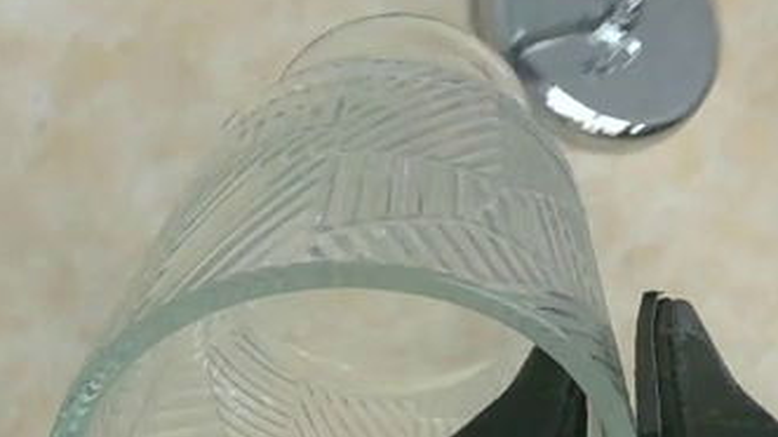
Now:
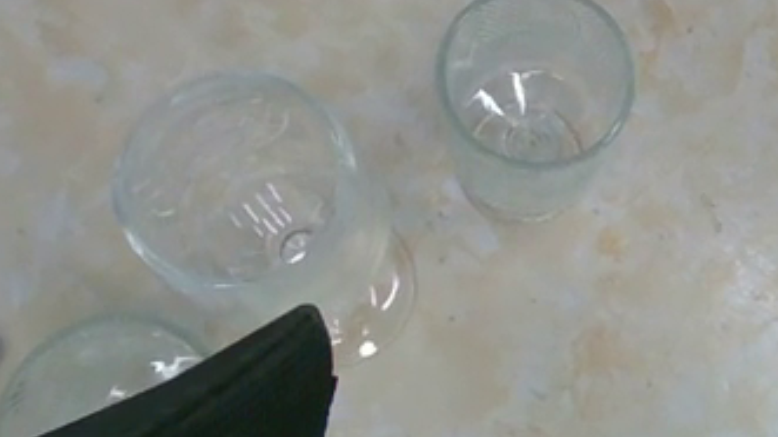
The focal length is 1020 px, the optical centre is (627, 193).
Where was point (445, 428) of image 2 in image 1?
out of view
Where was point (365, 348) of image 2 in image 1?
out of view
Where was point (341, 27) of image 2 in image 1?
[2, 256]
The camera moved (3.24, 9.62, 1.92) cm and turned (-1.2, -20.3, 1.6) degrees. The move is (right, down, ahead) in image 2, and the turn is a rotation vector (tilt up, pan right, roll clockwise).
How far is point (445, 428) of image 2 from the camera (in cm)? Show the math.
In image 1: out of view, so can't triangulate
Depth ≈ 42.0 cm
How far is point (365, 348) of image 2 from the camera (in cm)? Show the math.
In image 1: out of view, so can't triangulate
Depth ≈ 42.4 cm
